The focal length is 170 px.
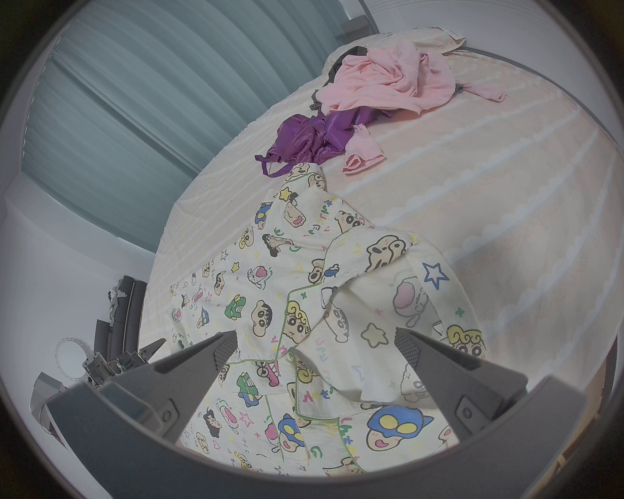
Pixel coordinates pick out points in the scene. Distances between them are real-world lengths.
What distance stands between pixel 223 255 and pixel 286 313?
0.22 m

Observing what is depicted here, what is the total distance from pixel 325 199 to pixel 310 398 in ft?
0.77

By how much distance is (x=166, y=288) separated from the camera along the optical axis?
0.51m

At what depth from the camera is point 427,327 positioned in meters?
0.12

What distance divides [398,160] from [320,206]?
140 millimetres

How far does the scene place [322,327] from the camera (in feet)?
0.58

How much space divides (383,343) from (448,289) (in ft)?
0.25

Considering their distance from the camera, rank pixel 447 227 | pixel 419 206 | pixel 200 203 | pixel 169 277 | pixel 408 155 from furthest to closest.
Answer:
pixel 200 203 > pixel 169 277 > pixel 408 155 > pixel 419 206 > pixel 447 227

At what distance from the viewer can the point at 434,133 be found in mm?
200

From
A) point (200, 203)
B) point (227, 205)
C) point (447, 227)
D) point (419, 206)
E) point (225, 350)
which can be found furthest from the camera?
point (200, 203)

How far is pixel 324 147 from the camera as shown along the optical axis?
0.29 m

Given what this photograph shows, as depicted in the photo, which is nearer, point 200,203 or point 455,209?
point 455,209

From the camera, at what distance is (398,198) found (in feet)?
0.64

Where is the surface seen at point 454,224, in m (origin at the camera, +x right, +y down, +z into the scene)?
(0.155, -0.028, 0.149)

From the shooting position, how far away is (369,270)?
0.16 meters

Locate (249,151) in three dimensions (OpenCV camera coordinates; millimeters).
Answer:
(-238, -380, 573)

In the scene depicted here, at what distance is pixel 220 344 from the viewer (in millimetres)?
73

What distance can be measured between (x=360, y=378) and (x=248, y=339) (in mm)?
161

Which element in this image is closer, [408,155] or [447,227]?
[447,227]

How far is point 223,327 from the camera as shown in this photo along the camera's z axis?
25.2cm

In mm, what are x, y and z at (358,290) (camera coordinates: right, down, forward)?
(48, 42, 166)

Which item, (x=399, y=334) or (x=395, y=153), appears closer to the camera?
(x=399, y=334)

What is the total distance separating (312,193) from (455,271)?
186mm
